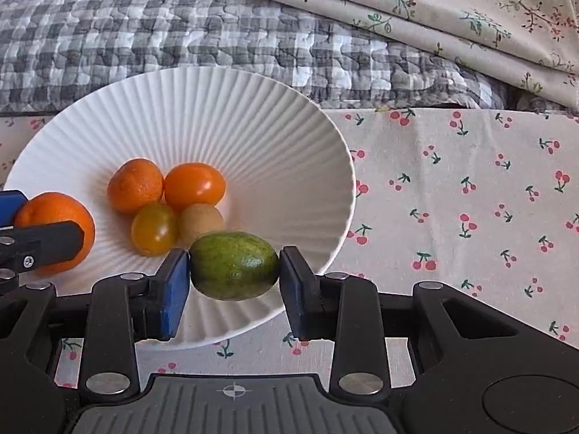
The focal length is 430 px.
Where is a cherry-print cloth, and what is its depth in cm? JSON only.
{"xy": [494, 206], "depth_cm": 24.8}
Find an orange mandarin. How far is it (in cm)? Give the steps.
Pixel: (136, 185)
Opposite edges: (108, 200), (161, 171)
Size in pixels = √((161 - 108)² + (200 - 171)²) = 60 px
Actual size ≈ 3.8 cm
Distance from the camera = focal length · actual size / size in pixels = 430 · 3.8 / 60 = 27.2 cm
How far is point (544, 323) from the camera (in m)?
0.185
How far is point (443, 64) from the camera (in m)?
0.314
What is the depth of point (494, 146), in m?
0.270
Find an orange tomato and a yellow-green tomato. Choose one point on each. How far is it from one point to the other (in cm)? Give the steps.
Orange tomato: pixel (194, 185), depth ≈ 25.6 cm
Yellow-green tomato: pixel (153, 229), depth ≈ 23.9 cm
Gap in the image plane ≈ 3.2 cm
Depth gap = 25.6 - 23.9 = 1.7 cm
Straight-line distance = √(gap in the image plane² + depth gap²) = √(3.2² + 1.7²) = 3.6 cm
